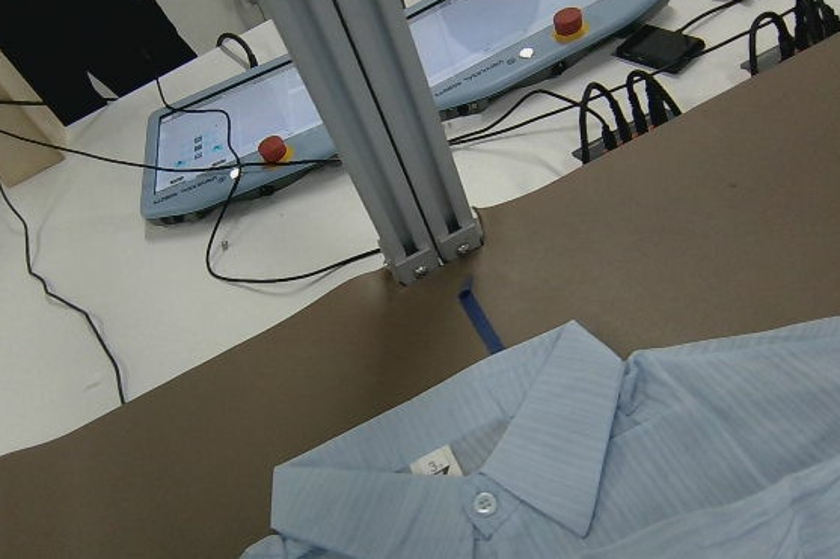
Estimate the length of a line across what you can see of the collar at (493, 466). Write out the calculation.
Physical span ≈ 17.6 cm
Edge pixels: (325, 548), (614, 408)
Span in the image = √((614 − 325)² + (548 − 408)²) = 321 px
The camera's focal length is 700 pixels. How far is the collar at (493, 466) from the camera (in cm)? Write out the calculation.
Depth = focal length × physical span ÷ span in the image = 700 × 17.6 ÷ 321 = 38.4 cm
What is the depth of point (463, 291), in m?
0.461
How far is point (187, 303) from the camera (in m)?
0.715
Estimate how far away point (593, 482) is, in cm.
35.8
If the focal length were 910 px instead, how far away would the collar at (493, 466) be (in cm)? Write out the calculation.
Depth = focal length × physical span ÷ span in the image = 910 × 17.6 ÷ 321 = 49.9 cm
